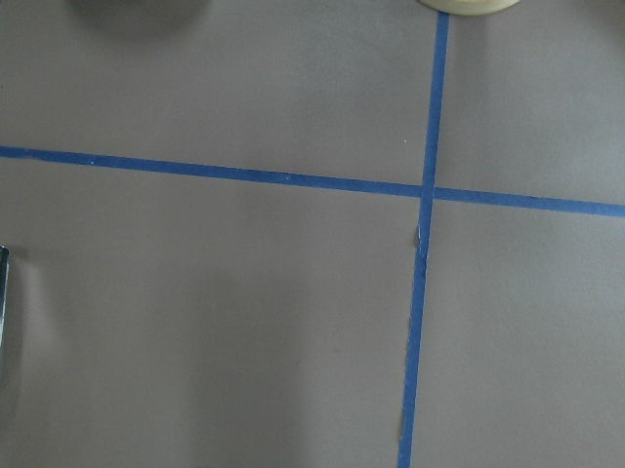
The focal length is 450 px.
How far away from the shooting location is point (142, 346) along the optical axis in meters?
0.377

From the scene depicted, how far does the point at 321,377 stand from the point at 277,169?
0.178 m

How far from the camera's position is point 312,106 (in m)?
0.388

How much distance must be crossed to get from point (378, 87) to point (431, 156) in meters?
0.075

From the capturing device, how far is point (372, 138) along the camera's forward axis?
15.14 inches

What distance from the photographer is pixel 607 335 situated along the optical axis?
36.6 centimetres

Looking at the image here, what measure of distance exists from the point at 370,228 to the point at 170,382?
8.25 inches

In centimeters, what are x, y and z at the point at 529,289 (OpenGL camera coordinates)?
(17.7, -4.7, -37.1)

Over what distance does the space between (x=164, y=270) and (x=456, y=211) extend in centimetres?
25.0

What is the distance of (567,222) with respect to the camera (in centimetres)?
37.4

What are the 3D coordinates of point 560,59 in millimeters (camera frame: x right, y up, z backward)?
(211, 148, -386)

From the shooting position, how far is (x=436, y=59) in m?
0.388

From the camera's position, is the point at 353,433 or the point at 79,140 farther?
the point at 79,140

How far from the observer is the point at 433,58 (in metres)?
0.388

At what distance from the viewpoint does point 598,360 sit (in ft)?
1.196

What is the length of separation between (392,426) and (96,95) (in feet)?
1.239

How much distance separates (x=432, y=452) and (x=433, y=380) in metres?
0.057

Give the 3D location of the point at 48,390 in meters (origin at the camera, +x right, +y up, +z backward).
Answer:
(-0.222, -0.132, -0.376)

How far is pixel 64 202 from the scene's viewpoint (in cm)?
38.8

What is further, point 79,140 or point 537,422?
point 79,140
